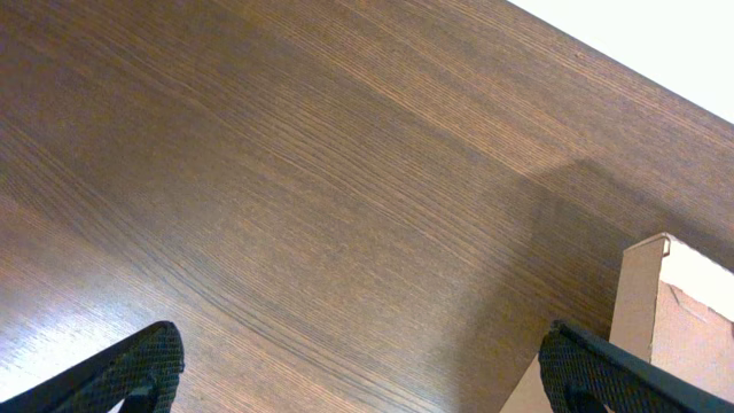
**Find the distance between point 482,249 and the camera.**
14.5 in.

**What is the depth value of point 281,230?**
14.5 in.

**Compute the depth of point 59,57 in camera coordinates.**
14.8 in.

